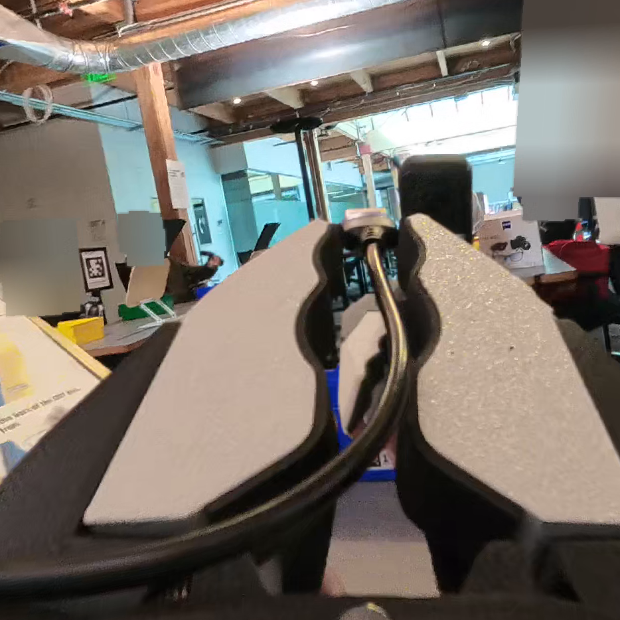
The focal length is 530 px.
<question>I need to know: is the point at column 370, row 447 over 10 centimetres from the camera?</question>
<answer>No</answer>
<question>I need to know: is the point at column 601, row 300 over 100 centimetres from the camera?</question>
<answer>Yes</answer>
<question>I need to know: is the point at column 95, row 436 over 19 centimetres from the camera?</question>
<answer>No</answer>
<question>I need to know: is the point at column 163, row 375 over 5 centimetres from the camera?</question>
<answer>Yes</answer>
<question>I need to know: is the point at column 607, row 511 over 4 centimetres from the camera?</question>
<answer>Yes</answer>
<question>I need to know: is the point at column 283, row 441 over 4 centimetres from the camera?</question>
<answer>Yes</answer>
